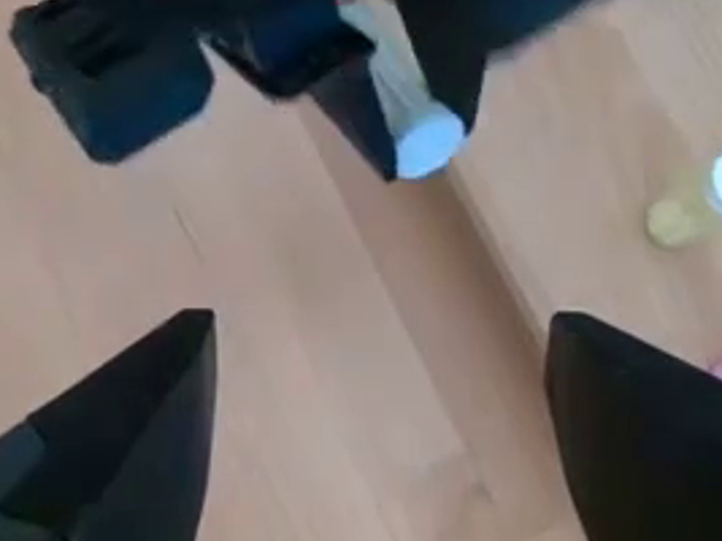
Of the spot at <220, 185> and the spot at <196, 453>, the one in front from the camera's view is the spot at <196, 453>.
The segment joining the spot at <33, 150> and the spot at <220, 185> has a length of 91 millimeters.
The distance between the camera and the spot at <690, 133> comes out to 405 millimeters.
The camera is separated from the spot at <634, 231> by 390 millimeters.
The camera is separated from the spot at <555, 9> by 166 millimeters.
The depth of the spot at <490, 455> is 407 millimeters.
From the look of it, the spot at <33, 150> is 406 millimeters from the camera.
